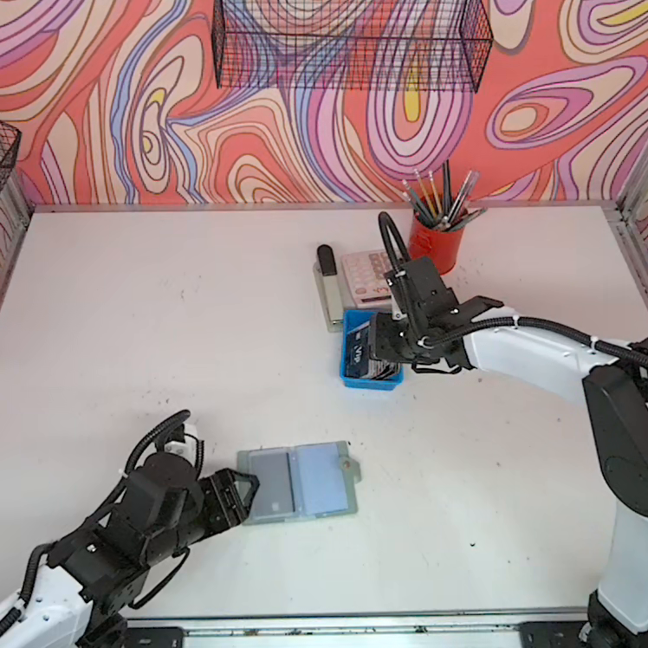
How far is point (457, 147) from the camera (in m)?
1.190
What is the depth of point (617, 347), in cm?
56.1
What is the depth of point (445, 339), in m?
0.715
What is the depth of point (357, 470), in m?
0.894
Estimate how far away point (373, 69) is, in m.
1.073
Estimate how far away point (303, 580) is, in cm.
82.3
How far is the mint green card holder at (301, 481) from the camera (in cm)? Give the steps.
Real span ≈ 10.2 cm
Edge pixels: (298, 443), (304, 519)
Apparent span = √((304 − 298)² + (519 − 443)²) = 76 px
Focal length ≈ 640 px
Depth = focal length × real span ÷ apparent span = 640 × 10.2 ÷ 76 = 85.9 cm
